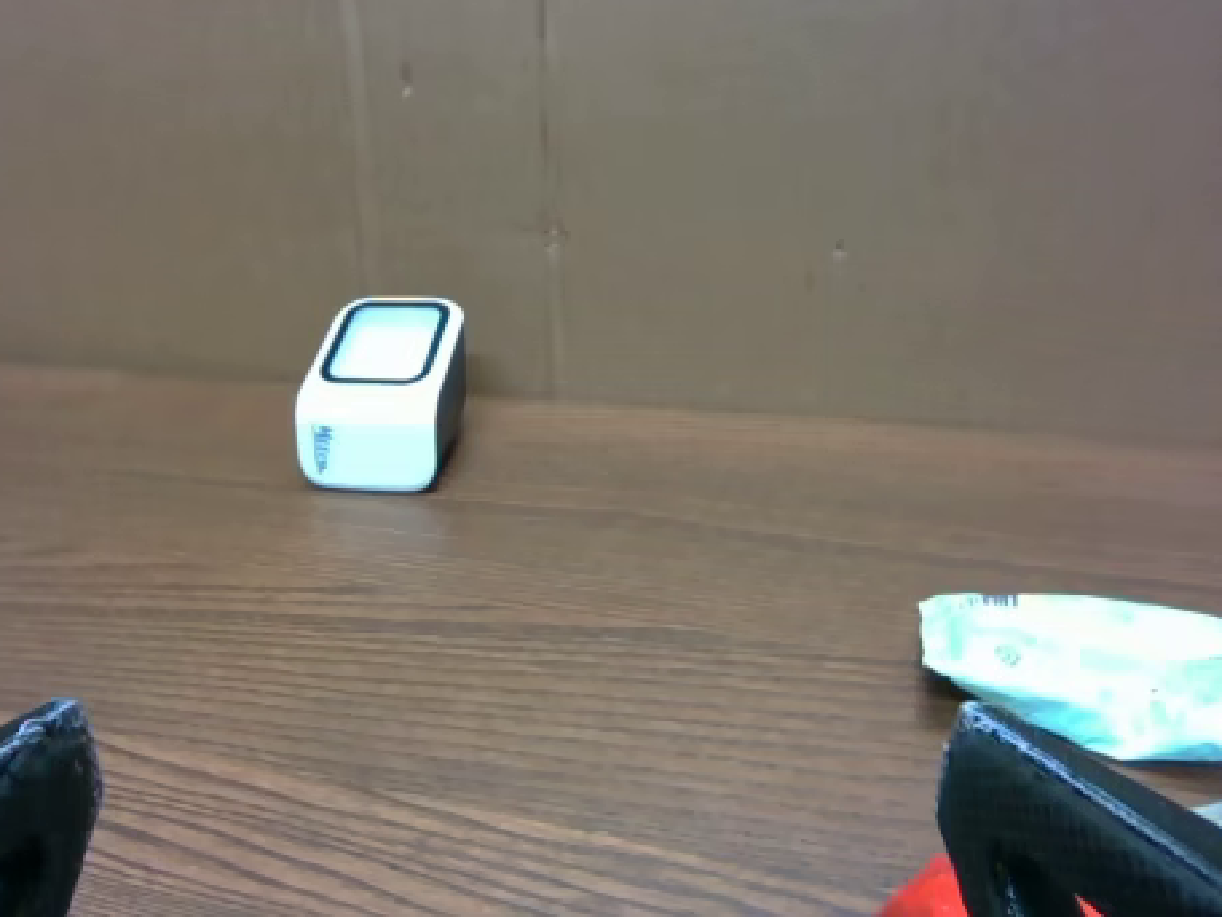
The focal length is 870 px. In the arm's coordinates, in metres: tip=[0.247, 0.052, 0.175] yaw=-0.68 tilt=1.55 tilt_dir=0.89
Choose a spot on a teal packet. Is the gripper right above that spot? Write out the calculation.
Teal packet: pixel (1150, 679)
Spot straight below the gripper: below the image
Error right in the image ≈ 0.232 m
Error up in the image ≈ 0.184 m
Image right, in the arm's axes = (cos(yaw), sin(yaw)) = (cos(-0.68), sin(-0.68)) = (0.778, -0.629)
Image up, in the arm's axes = (-sin(yaw), cos(yaw)) = (0.629, 0.778)
Move = error right · image right + error up · image up = 0.232 · (0.778, -0.629) + 0.184 · (0.629, 0.778) = (0.296, -0.003) m
Goal = tip + move = (0.247, 0.052) + (0.296, -0.003) = (0.543, 0.049) m
Distance to move = √(0.296² + (-0.003)²) = 0.296 m
Lined up (within 0.02 m)? 0.296 ≥ 0.02, so no
